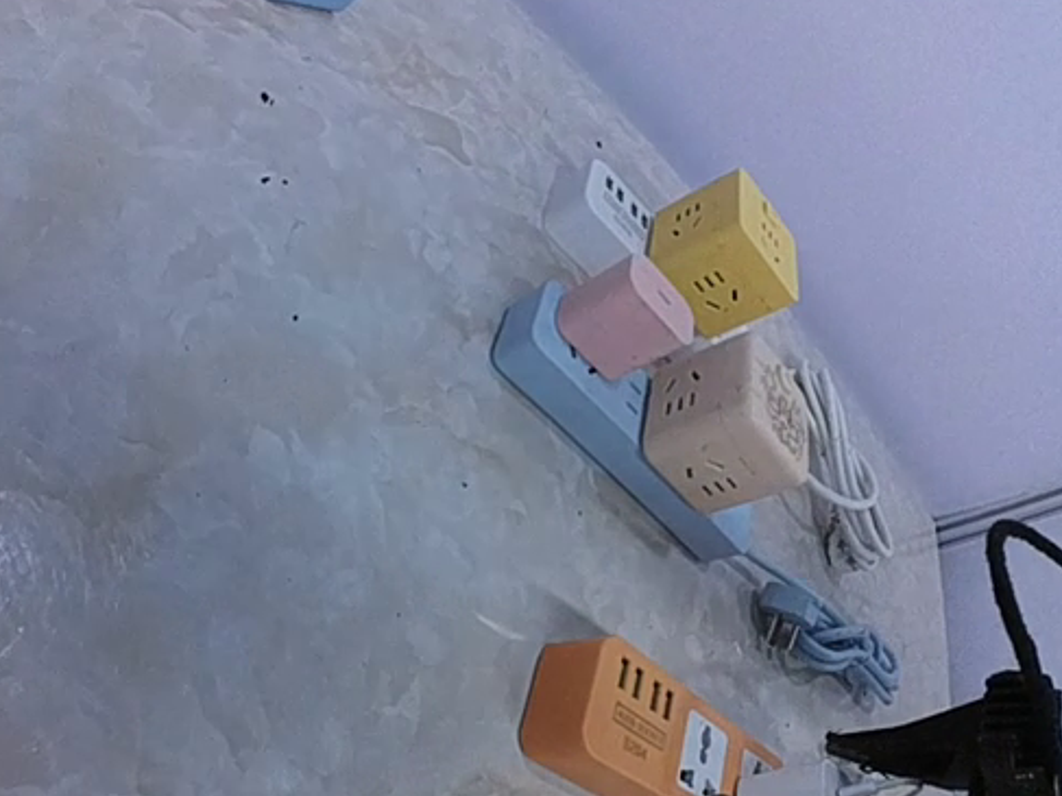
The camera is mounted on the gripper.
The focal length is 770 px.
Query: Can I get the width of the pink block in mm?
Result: Somewhere near 50 mm.
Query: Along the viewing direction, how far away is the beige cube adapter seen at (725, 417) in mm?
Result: About 305 mm from the camera.
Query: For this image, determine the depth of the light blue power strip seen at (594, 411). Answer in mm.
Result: I'd estimate 328 mm.
